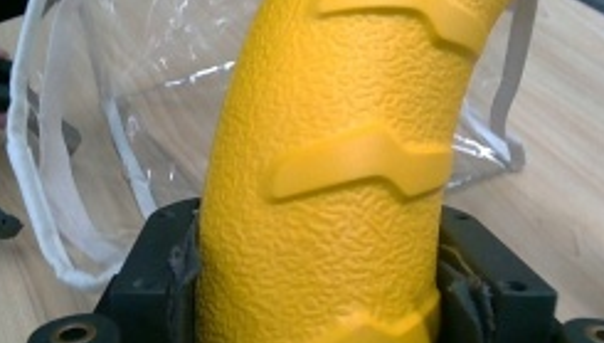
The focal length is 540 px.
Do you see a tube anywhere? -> yes
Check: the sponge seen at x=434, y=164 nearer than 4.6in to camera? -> can't see any sponge
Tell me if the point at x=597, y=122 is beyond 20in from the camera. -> no
